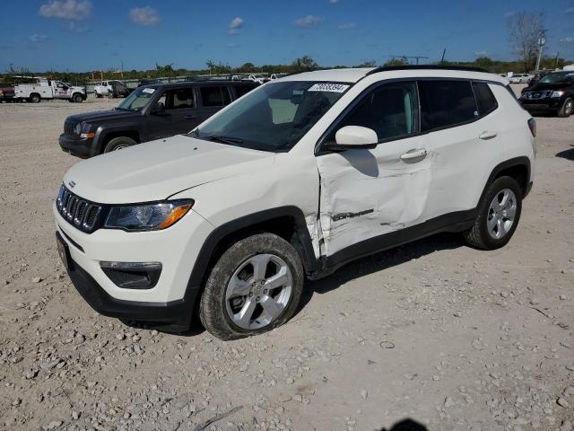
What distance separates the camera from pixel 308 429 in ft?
8.03

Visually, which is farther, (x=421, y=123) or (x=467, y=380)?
(x=421, y=123)

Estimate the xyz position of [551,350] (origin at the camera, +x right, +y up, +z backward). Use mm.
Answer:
(1778, -909, -3098)

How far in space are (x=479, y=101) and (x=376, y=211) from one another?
1767 millimetres

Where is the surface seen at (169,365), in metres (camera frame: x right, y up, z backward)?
(-0.76, -0.98, -2.99)

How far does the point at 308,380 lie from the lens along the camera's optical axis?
283 cm

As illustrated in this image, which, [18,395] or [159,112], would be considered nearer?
[18,395]

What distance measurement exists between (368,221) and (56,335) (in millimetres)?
2425

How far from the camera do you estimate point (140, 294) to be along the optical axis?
278cm

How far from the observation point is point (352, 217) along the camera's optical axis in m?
3.40

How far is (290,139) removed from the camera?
10.9 feet

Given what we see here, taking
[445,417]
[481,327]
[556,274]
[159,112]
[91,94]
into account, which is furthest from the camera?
[91,94]

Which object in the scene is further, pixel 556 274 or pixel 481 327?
pixel 556 274

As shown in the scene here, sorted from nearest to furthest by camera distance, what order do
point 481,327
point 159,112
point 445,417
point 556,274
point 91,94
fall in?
point 445,417 → point 481,327 → point 556,274 → point 159,112 → point 91,94

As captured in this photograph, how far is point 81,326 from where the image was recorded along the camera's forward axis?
3404 mm

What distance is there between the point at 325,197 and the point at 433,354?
4.19ft

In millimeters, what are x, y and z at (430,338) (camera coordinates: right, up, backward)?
(1018, -866, -3254)

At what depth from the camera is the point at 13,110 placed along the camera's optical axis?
2722 centimetres

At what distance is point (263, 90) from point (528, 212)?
400 cm

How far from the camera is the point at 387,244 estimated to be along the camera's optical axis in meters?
3.72

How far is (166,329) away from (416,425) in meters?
1.61

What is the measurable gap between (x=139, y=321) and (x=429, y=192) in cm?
254

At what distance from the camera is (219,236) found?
2822 millimetres
